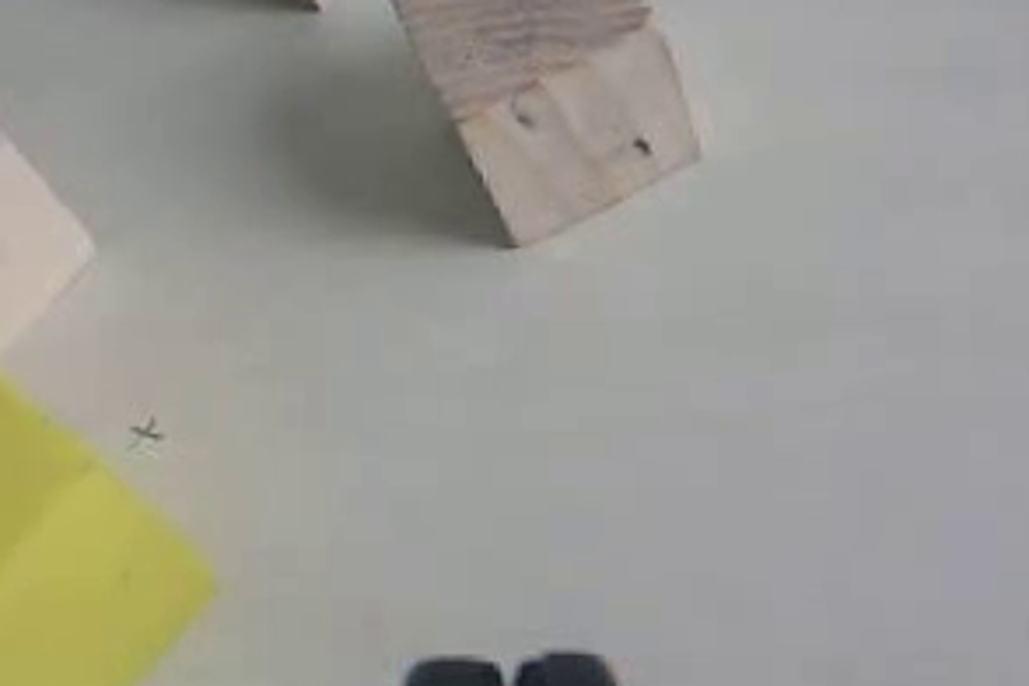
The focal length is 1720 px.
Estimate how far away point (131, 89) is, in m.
0.479
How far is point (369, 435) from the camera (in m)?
0.393
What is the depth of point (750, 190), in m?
0.398
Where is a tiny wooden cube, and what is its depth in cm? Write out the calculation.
Pixel: (537, 40)
Endpoints: (454, 118), (648, 19)
Size in the image = √((648 - 454)² + (118 - 19)²) = 218 px
Real size ≈ 4.6 cm
Distance from the camera = focal length · real size / size in the image = 1720 · 4.6 / 218 = 36.3 cm
